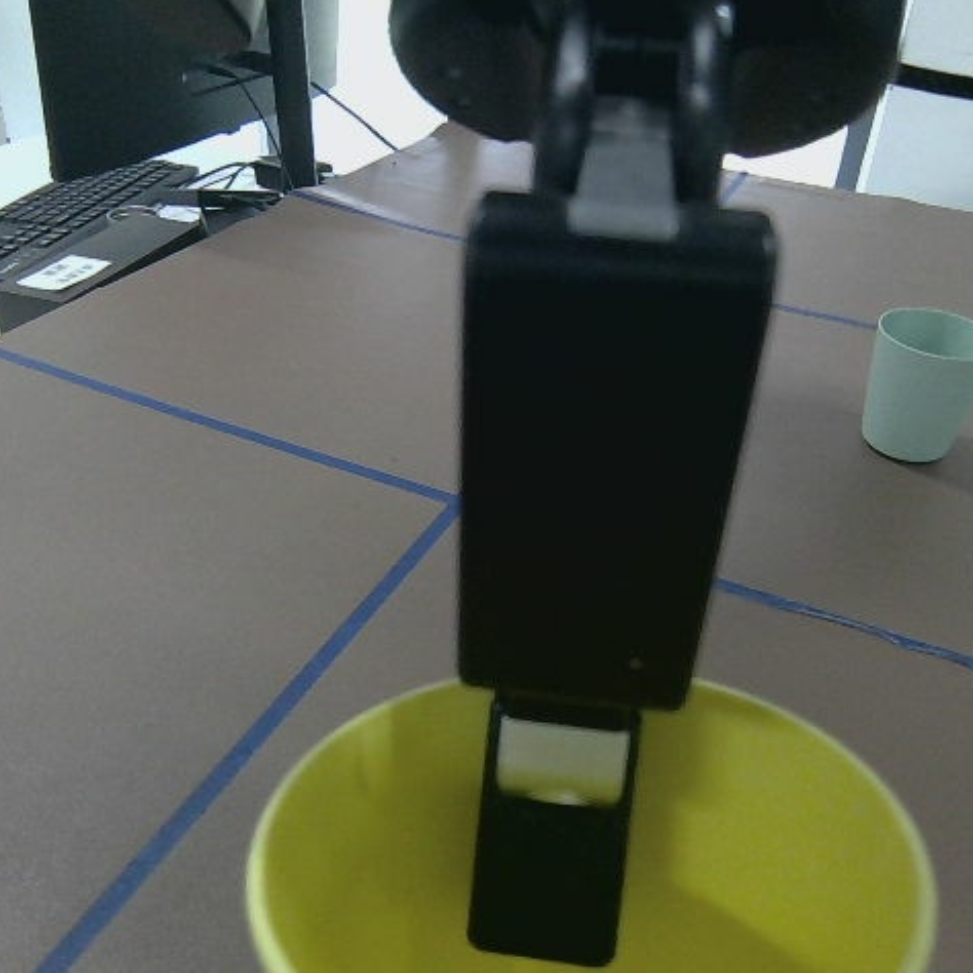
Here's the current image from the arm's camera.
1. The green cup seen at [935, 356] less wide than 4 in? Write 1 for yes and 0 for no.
1
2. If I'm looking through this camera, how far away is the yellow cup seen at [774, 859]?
0.154 m
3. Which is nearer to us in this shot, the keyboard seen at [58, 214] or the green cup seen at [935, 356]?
the green cup
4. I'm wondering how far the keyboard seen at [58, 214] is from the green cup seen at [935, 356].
0.958 m
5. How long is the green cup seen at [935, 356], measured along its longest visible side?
0.103 m
